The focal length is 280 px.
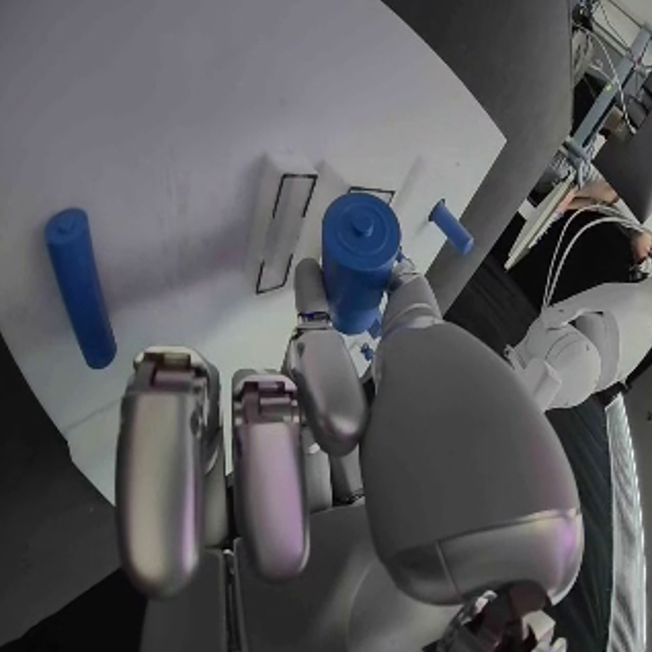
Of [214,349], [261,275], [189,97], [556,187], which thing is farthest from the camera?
[556,187]

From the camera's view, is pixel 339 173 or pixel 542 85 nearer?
pixel 339 173

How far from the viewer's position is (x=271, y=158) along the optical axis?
0.11 meters

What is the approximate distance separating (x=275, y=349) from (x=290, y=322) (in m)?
0.02

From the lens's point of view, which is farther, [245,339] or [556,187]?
[556,187]

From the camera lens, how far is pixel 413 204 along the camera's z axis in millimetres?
198

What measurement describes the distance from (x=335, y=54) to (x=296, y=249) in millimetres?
75

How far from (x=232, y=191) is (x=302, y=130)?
1.38 inches

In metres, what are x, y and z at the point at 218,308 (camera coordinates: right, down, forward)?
(-0.057, -0.008, 0.143)

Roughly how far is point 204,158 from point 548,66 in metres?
0.33

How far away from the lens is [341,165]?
133 mm

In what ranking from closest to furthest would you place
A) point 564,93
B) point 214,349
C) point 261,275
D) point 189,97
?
point 189,97, point 261,275, point 214,349, point 564,93

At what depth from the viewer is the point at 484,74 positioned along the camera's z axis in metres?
0.15

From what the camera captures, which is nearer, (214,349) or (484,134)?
(214,349)

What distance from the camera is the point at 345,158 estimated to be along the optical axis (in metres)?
0.13

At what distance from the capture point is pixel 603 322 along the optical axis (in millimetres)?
234

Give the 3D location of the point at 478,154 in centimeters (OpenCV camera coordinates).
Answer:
(14.0, -13.4, 21.8)

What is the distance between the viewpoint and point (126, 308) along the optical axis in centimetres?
10.2

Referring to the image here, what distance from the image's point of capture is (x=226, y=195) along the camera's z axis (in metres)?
0.10

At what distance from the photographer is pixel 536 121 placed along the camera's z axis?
0.853 ft

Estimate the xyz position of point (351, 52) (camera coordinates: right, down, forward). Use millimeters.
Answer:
(7, -90, 93)

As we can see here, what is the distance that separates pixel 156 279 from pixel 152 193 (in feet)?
0.10

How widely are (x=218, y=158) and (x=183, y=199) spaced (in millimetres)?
17
